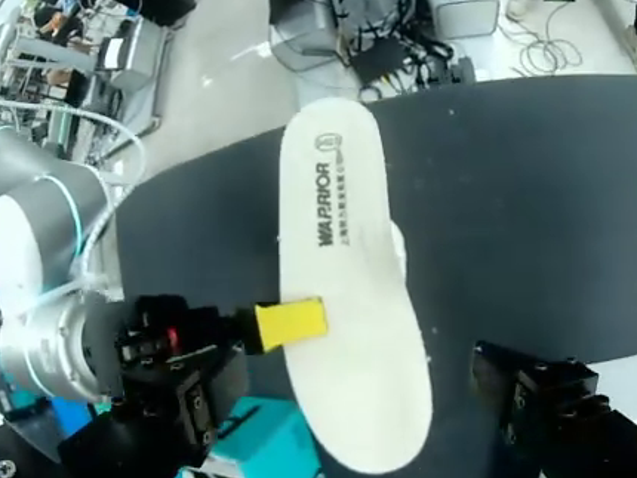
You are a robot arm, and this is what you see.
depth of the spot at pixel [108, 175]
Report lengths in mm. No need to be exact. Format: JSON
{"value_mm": 1164}
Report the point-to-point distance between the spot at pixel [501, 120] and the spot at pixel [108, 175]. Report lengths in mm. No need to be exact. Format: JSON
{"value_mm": 1457}
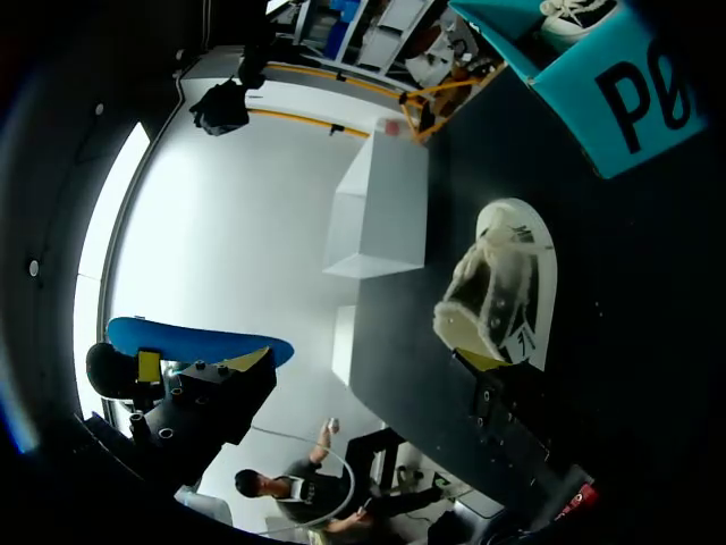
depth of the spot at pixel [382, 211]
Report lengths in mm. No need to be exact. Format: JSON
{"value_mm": 457}
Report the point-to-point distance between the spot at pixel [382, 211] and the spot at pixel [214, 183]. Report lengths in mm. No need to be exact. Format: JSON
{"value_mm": 1736}
